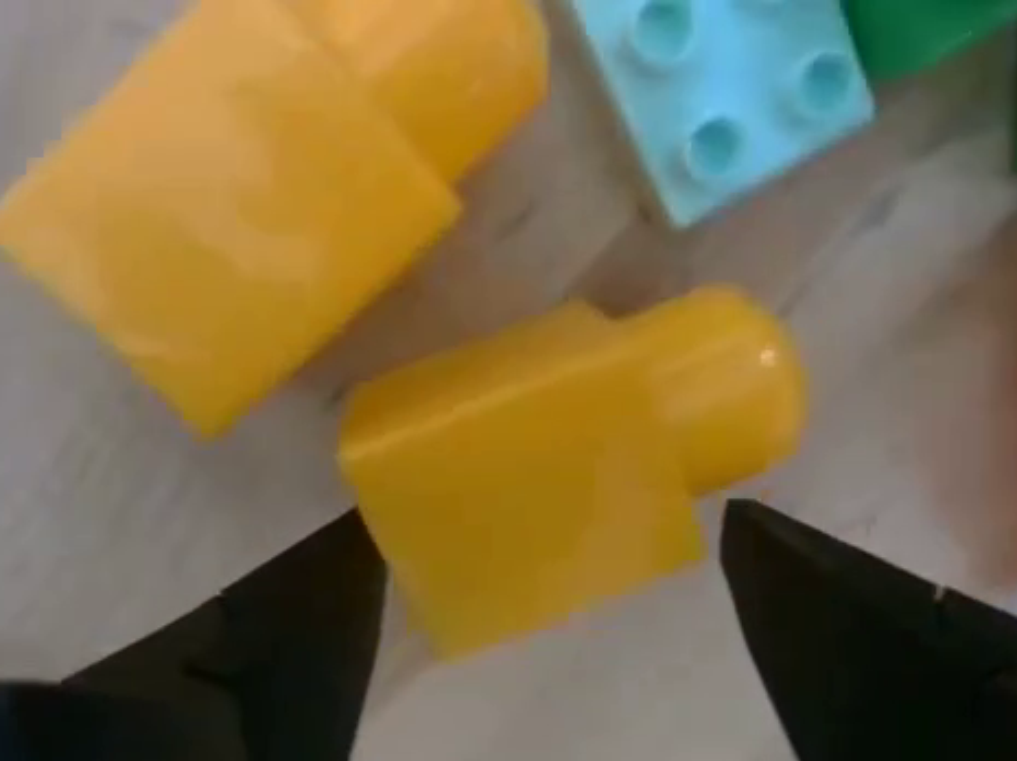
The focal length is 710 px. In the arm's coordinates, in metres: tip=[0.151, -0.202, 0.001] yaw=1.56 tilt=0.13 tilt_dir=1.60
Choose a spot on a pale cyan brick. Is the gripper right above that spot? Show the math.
Pale cyan brick: at (722, 88)
Spot straight below the gripper: (552, 524)
Offset right in the picture ≈ 0.025 m
Offset up in the picture ≈ 0.062 m
Picture right, in the arm's axes = (cos(yaw), sin(yaw)) = (cos(1.56), sin(1.56)) = (0.011, 1.000)
Picture up, in the arm's axes = (-sin(yaw), cos(yaw)) = (-1.000, 0.011)
Move = offset right * picture right + offset up * picture up = 0.025 * (0.011, 1.000) + 0.062 * (-1.000, 0.011) = (-0.062, 0.026) m
Goal = tip + move = (0.151, -0.202) + (-0.062, 0.026) = (0.089, -0.176) m
Distance to move = sqrt((-0.062)^2 + 0.026^2) = 0.067 m
Lined up (within 0.02 m)? 0.067 >= 0.02, so no
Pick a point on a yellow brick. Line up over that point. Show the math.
Yellow brick: at (558, 460)
Spot straight below the gripper: (552, 524)
Offset right in the picture ≈ -0.003 m
Offset up in the picture ≈ 0.019 m
Picture right, in the arm's axes = (cos(yaw), sin(yaw)) = (cos(1.56), sin(1.56)) = (0.011, 1.000)
Picture up, in the arm's axes = (-sin(yaw), cos(yaw)) = (-1.000, 0.011)
Move = offset right * picture right + offset up * picture up = -0.003 * (0.011, 1.000) + 0.019 * (-1.000, 0.011) = (-0.019, -0.003) m
Goal = tip + move = (0.151, -0.202) + (-0.019, -0.003) = (0.132, -0.205) m
Distance to move = sqrt((-0.019)^2 + (-0.003)^2) = 0.019 m
Already lined up (within 0.02 m)? 0.019 < 0.02, so yes
